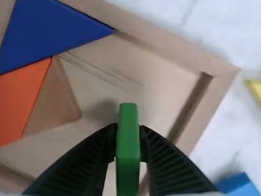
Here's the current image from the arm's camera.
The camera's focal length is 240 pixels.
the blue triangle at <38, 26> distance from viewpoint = 13.3 centimetres
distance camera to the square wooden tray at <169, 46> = 13.5 centimetres
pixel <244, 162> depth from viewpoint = 15.7 centimetres
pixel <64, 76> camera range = 14.4 centimetres
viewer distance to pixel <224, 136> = 15.3 centimetres
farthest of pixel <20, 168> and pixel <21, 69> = pixel <20, 168>
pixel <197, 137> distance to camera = 14.9 centimetres
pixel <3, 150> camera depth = 16.1 centimetres
